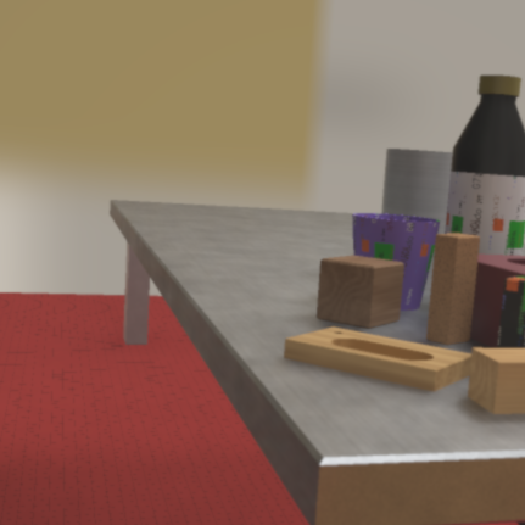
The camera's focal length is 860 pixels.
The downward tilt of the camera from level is 7°.
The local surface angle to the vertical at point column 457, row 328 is 0°.
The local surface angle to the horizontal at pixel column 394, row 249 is 82°.
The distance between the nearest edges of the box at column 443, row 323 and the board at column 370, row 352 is 0.055 m.
